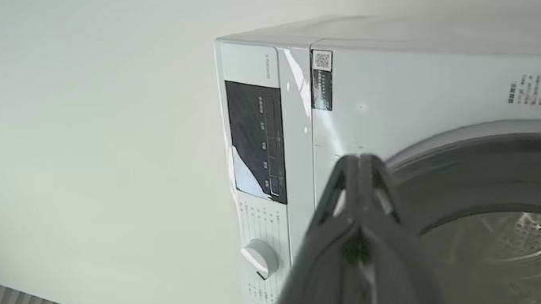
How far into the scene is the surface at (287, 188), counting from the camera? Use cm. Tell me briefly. Along the camera's viewing axis, the surface at (287, 188) is 51.1 centimetres out.
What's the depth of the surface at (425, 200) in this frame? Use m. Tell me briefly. Along the camera's viewing axis, the surface at (425, 200) is 0.388 metres out.
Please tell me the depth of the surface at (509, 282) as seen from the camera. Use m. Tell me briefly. From where the picture was taken, the surface at (509, 282) is about 0.490 metres away.
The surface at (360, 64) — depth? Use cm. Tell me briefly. The surface at (360, 64) sits 40.7 centimetres from the camera.
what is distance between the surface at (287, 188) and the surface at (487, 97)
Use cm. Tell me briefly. The surface at (287, 188) and the surface at (487, 97) sit about 26.6 centimetres from each other.
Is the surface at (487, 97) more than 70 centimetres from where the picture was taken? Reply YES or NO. NO
